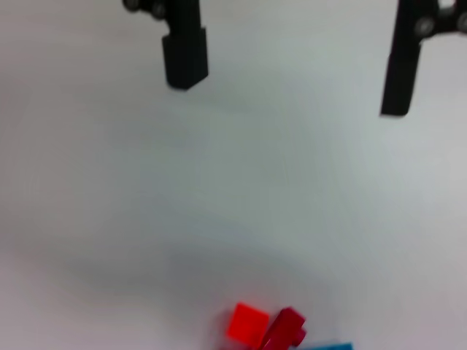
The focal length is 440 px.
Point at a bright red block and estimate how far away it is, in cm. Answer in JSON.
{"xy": [249, 322], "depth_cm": 20.0}
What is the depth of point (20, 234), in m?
0.215
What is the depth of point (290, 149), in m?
0.241
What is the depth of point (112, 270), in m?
0.213
